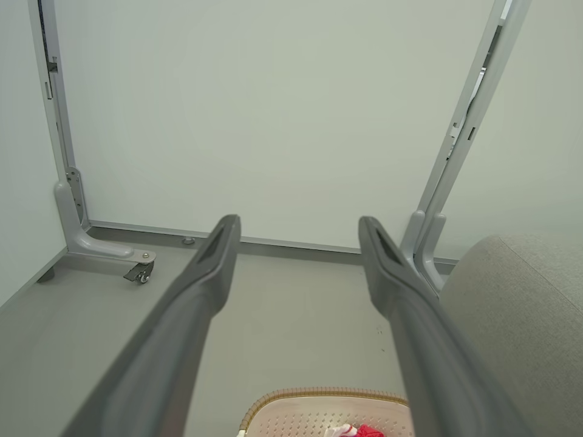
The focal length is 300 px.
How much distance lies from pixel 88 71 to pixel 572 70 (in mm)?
1173

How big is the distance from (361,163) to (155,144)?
0.54m

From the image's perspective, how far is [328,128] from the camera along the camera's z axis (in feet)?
2.47

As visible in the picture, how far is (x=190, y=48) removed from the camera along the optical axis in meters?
0.64

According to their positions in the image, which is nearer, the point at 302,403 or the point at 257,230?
the point at 302,403

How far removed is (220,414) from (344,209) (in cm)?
57.9

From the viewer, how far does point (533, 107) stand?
0.75 metres

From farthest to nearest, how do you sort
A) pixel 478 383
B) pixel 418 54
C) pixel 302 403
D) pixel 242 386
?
pixel 418 54, pixel 242 386, pixel 302 403, pixel 478 383

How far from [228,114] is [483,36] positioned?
62.8cm

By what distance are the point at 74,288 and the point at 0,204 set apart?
11.73 inches

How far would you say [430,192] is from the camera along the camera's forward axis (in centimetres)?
85.9

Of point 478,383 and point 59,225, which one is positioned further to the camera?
point 59,225

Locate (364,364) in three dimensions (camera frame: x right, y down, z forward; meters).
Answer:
(0.166, 0.330, 0.679)

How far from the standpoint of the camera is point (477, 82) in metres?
0.72

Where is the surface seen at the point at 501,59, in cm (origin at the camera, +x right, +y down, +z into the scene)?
(50.9, -38.4, 69.0)

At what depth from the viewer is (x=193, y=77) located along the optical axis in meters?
0.67

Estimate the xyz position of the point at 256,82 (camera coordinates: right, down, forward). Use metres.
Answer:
(-0.081, -0.319, 0.687)

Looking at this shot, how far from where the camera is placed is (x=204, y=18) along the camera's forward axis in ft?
2.02

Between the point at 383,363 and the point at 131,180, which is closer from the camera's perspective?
the point at 383,363

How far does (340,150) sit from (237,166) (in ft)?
0.91

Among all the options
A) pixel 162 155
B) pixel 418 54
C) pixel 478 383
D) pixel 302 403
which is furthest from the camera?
pixel 162 155

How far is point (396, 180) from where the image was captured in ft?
2.74

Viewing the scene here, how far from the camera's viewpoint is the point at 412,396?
6.6cm
